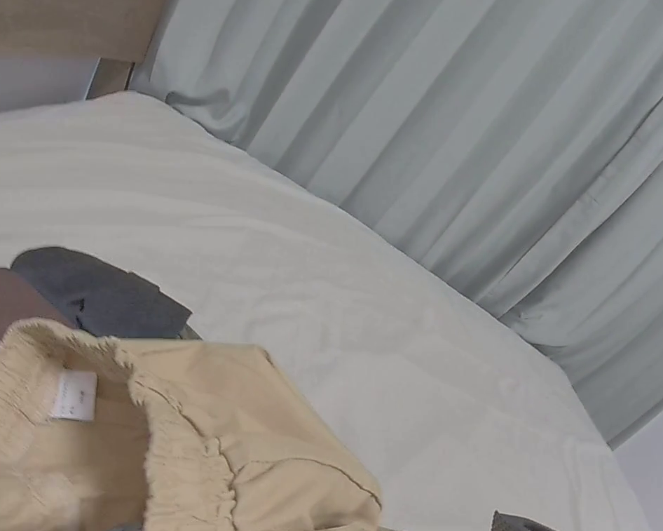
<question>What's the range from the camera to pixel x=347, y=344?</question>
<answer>48.9 centimeters.</answer>
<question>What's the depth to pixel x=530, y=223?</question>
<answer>122.6 centimeters.</answer>
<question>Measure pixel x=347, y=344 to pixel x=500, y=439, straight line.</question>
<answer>32.5 centimeters.</answer>
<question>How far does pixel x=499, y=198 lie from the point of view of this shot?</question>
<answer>118.3 centimeters.</answer>
